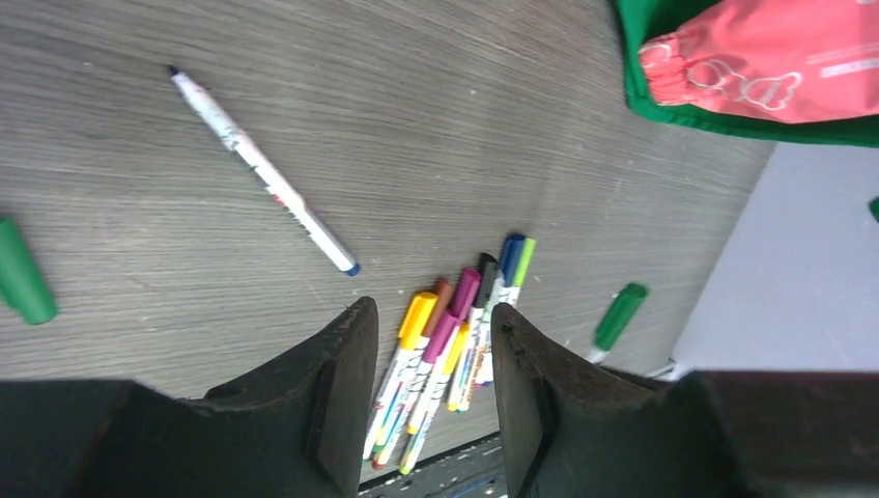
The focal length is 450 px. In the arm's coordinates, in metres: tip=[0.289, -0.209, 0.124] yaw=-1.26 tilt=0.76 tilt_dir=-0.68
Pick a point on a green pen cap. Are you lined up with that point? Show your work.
Green pen cap: at (608, 327)
Where the gripper would land if lowered vertically: (306, 213)
Gap right in the image ~ 0.333 m
Gap up in the image ~ -0.229 m
Image right, in the arm's axes = (cos(yaw), sin(yaw)) = (cos(-1.26), sin(-1.26)) = (0.306, -0.952)
Image up, in the arm's axes = (-sin(yaw), cos(yaw)) = (0.952, 0.306)
Move = gap right * image right + gap up * image up = 0.333 * (0.306, -0.952) + (-0.229) * (0.952, 0.306) = (-0.116, -0.387) m
New position = tip + move = (0.289, -0.209) + (-0.116, -0.387) = (0.173, -0.596) m
Length of the move = sqrt((-0.116)**2 + (-0.387)**2) = 0.404 m
Lined up (within 0.02 m)? 0.404 >= 0.02, so no
